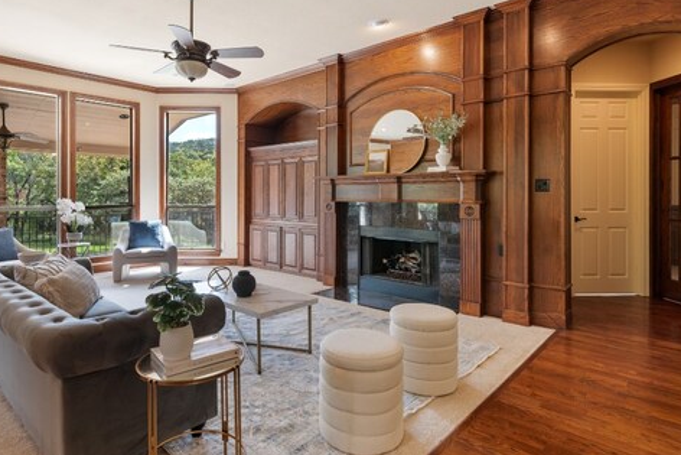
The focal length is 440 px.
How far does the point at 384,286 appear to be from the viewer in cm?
538

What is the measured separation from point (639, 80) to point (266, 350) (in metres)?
5.26

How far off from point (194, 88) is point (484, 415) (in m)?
6.42

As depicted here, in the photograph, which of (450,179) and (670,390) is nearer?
(670,390)

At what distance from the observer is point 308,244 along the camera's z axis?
21.1ft

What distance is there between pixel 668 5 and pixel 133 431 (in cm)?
469

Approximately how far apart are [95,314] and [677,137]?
242 inches

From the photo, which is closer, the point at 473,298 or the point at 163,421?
the point at 163,421

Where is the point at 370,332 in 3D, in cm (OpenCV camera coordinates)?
(15, 57, 246)

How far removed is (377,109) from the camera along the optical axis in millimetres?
5396

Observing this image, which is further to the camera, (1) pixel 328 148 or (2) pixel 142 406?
(1) pixel 328 148

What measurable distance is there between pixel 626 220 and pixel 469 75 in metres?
2.78

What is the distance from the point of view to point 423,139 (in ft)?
16.4

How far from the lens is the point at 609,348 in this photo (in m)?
3.77

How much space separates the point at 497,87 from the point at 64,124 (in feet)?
19.2

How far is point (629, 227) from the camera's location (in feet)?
18.3

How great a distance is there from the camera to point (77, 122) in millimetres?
6196

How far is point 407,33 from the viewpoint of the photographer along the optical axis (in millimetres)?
4889

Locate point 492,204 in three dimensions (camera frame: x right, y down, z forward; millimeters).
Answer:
(1503, -243, 4508)

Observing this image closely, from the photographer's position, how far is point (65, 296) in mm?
2602

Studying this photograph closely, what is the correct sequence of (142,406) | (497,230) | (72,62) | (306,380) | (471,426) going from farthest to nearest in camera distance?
1. (72,62)
2. (497,230)
3. (306,380)
4. (471,426)
5. (142,406)

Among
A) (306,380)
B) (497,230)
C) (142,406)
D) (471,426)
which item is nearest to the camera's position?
(142,406)

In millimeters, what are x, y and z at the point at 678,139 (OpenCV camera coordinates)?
(3782, -1009, 5208)
